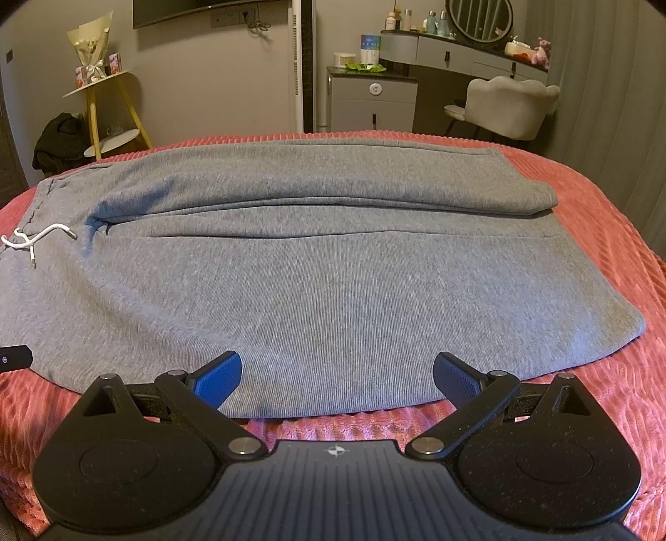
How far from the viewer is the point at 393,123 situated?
1572 millimetres

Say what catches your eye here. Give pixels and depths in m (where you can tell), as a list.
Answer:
- pale scalloped upholstered chair [507, 106]: 1.226 m
- wrapped cream bouquet [92, 49]
- oval dark-framed mirror [480, 16]
- coral-pink ribbed bedspread [604, 232]
- tall white tower fan [300, 66]: 1.429 m

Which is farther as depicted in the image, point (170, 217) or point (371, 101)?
point (371, 101)

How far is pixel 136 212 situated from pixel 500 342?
42.0 centimetres

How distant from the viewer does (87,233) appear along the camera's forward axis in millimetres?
291

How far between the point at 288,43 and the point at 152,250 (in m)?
1.97

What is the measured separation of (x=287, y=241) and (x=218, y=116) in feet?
6.77

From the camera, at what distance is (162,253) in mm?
274

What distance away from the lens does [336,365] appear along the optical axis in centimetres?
20.1

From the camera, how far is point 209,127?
1.85m

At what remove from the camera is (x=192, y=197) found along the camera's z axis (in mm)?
326

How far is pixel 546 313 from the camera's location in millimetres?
234

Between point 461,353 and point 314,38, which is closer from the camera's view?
point 461,353

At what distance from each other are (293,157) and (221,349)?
0.33 meters

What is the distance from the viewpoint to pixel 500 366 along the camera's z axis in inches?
7.83

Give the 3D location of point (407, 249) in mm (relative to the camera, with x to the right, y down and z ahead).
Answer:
(64, -35, 285)

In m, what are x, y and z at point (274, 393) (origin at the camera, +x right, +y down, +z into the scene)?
(-0.041, 0.068, 0.184)

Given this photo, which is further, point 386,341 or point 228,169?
point 228,169
